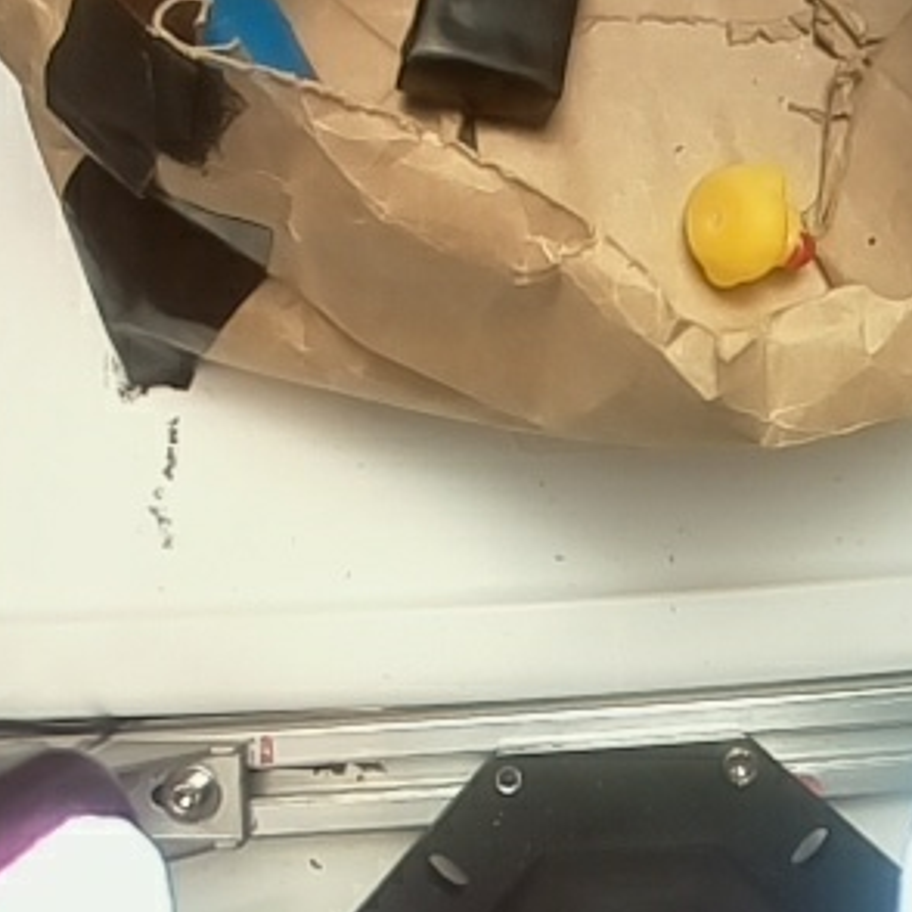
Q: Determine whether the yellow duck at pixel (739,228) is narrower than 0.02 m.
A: no
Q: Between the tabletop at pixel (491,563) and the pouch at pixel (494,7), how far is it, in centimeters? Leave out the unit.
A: 15.6
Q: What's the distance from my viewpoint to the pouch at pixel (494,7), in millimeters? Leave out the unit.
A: 280
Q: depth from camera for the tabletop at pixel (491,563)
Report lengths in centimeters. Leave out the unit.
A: 30.1
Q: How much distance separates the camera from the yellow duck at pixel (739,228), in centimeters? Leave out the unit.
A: 28.4
